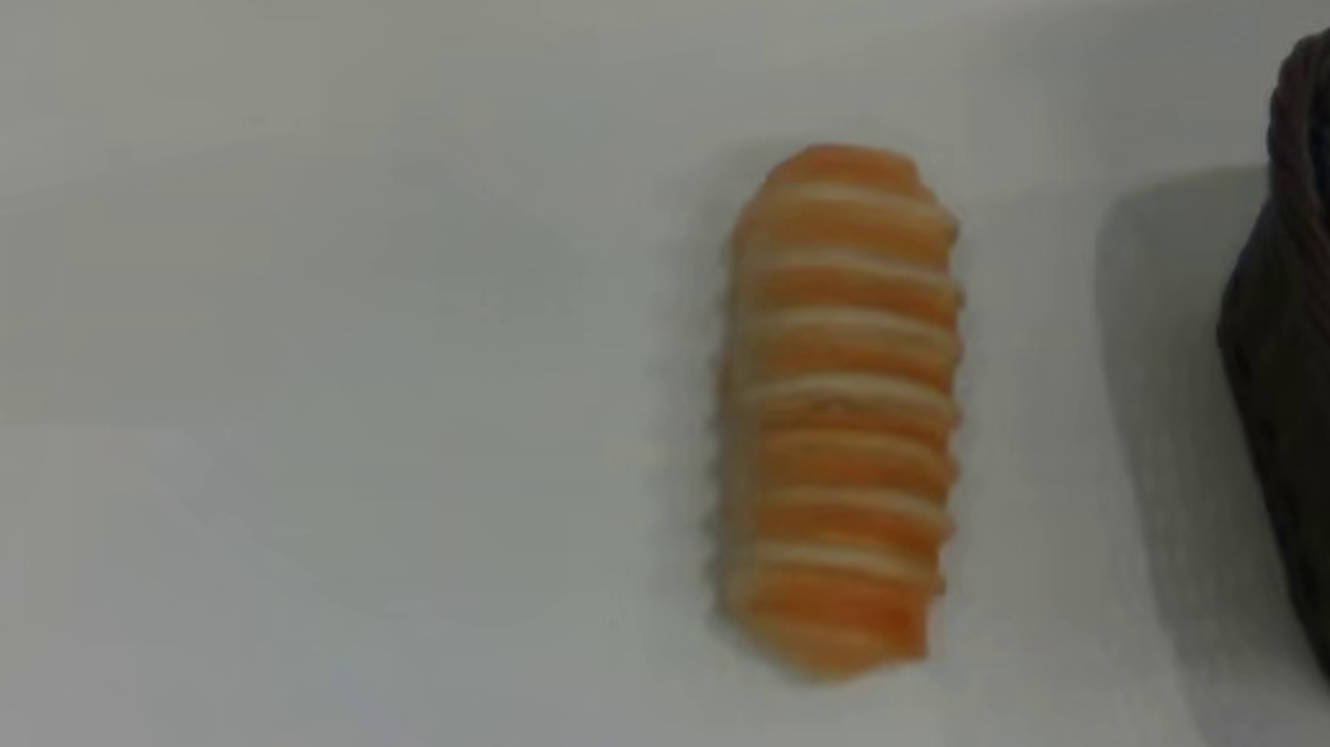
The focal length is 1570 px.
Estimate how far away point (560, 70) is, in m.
0.479
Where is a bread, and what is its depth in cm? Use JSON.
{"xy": [844, 405], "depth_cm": 41.6}
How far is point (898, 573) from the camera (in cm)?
40.7
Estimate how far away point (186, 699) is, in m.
0.421
